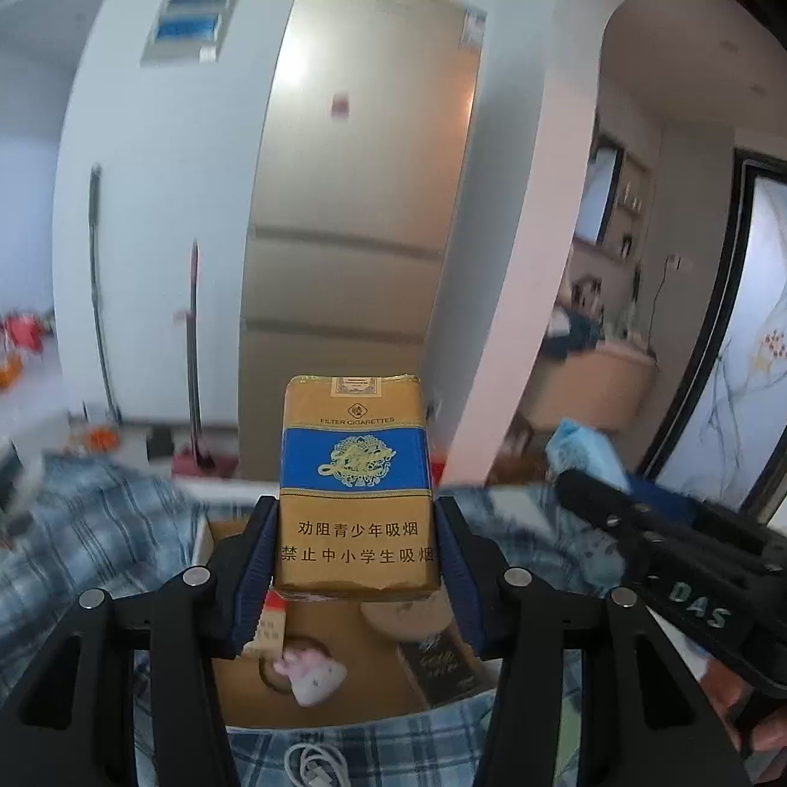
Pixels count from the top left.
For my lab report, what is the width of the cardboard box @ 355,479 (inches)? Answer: approx. 2 inches
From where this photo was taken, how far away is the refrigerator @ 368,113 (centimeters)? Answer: approx. 70 centimeters
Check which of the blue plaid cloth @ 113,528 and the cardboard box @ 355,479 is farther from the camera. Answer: the blue plaid cloth
